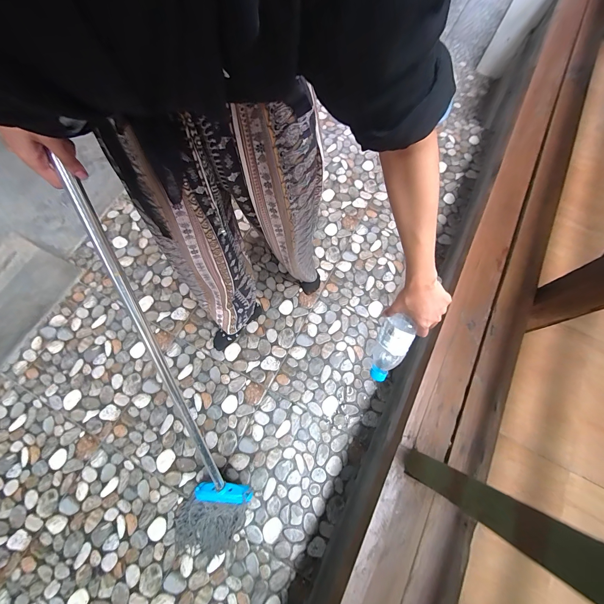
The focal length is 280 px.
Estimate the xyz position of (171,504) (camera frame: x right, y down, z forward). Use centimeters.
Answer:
(-40.1, 62.2, 85.7)

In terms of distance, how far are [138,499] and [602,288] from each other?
1.34 m

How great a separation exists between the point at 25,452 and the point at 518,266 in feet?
5.50

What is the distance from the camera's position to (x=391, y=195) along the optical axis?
1.171 ft

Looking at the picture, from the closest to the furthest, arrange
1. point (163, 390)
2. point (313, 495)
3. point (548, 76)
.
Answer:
point (313, 495) → point (163, 390) → point (548, 76)

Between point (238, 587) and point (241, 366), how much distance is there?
0.61 metres

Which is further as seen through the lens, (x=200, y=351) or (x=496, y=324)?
(x=200, y=351)

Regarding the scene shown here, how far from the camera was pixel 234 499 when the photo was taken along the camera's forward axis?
70.1cm

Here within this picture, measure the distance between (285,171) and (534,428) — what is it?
1111 millimetres

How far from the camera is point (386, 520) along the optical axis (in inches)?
23.90

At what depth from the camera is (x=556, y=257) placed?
1145mm

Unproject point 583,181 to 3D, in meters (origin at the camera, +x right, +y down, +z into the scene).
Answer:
(1.223, -0.524, 1.211)

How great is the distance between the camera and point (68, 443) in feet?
3.01

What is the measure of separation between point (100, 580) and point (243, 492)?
1.743ft

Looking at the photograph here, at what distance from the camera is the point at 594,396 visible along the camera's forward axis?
926mm

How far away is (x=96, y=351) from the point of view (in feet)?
3.34

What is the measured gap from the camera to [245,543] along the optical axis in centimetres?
82.0

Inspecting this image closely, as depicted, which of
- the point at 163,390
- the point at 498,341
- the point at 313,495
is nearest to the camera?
the point at 498,341

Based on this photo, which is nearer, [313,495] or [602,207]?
[313,495]

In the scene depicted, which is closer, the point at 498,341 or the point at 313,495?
the point at 498,341

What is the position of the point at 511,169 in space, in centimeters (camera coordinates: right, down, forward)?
(72.2, -45.6, 96.1)

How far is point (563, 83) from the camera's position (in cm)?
109.6

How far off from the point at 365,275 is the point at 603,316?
85.7cm
